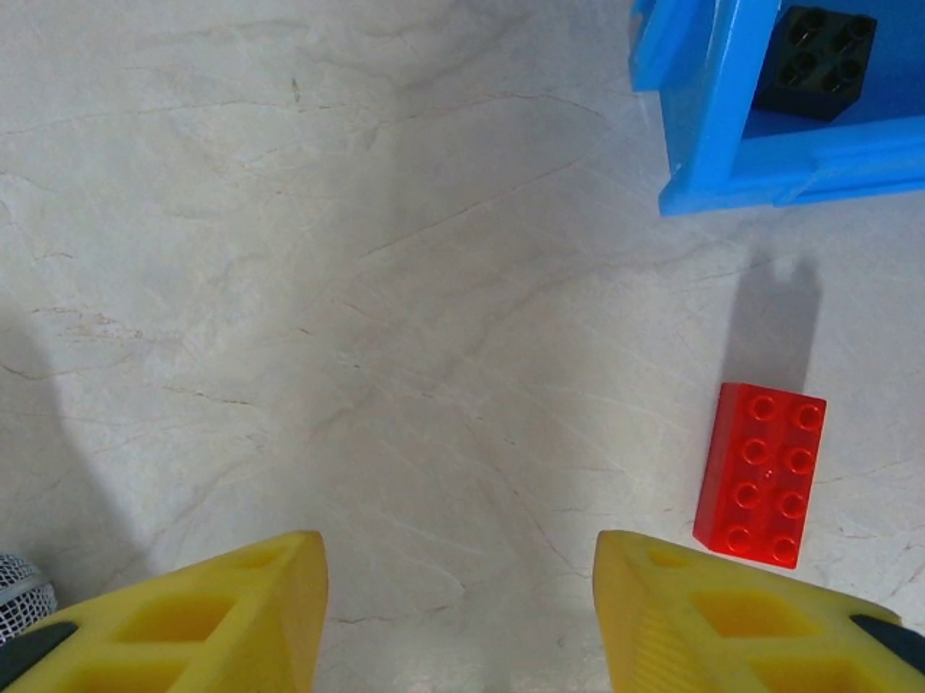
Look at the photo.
If the camera pans right, does the black brick located at (817, 61) leave the frame earlier or later than whatever is at the centre right now? Later.
If the black brick located at (817, 61) were knocked straight sideways toward the farther of the photo's left and right edges, which edge would it head for, left or right? Left.
